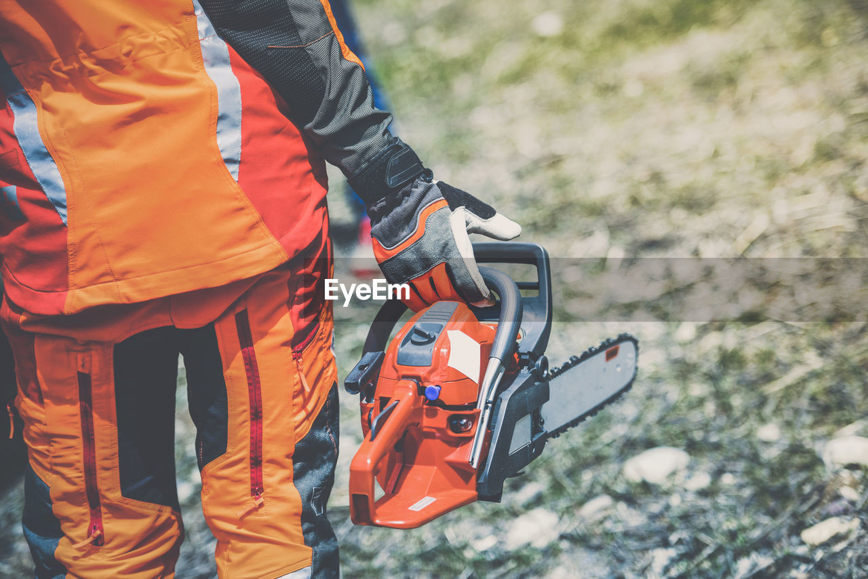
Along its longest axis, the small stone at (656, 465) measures 4.1 inches.
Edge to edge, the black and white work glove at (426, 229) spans 4.8 inches.
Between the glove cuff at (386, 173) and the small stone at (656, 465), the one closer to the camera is the glove cuff.
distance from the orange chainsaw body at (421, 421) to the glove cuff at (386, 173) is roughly 10.4 inches
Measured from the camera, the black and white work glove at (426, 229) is 36.9 inches away.
